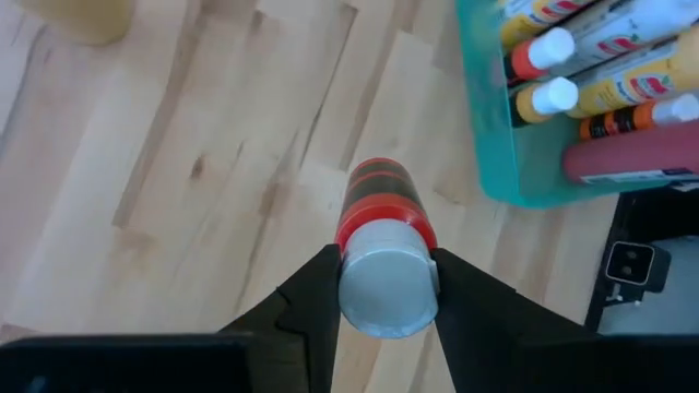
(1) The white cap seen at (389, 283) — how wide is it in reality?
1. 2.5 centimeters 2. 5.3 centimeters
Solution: 1
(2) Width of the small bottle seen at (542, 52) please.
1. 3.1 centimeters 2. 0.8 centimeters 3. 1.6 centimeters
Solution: 1
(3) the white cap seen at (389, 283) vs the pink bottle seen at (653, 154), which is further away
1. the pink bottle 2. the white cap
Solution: 1
